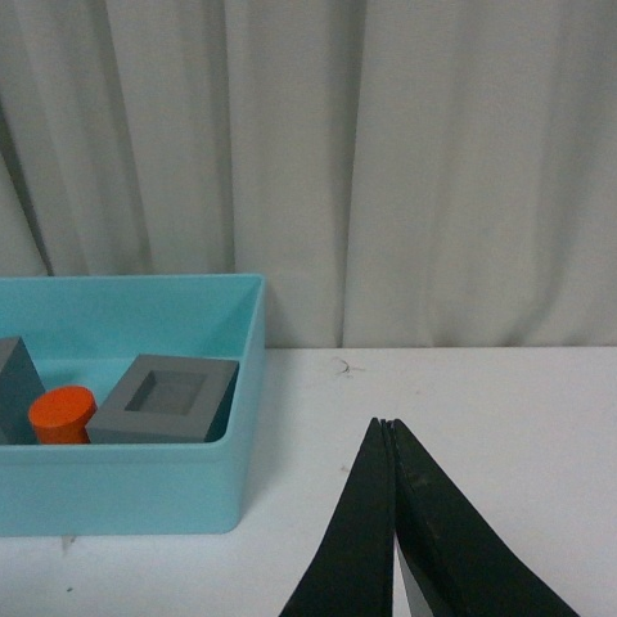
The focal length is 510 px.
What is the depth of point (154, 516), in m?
0.365
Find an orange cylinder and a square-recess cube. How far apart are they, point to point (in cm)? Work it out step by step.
Orange cylinder: pixel (62, 410), depth ~ 38.0 cm
Square-recess cube: pixel (171, 399), depth ~ 40.4 cm
Gap across the image ~ 7.6 cm
Depth gap = 40.4 - 38.0 = 2.4 cm
Distance = sqrt(gap across the image**2 + depth gap**2) = sqrt(7.6**2 + 2.4**2) = 8.0 cm
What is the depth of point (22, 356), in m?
0.458
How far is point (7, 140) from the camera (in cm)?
47.9
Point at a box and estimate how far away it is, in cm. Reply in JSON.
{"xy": [45, 494], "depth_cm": 34.9}
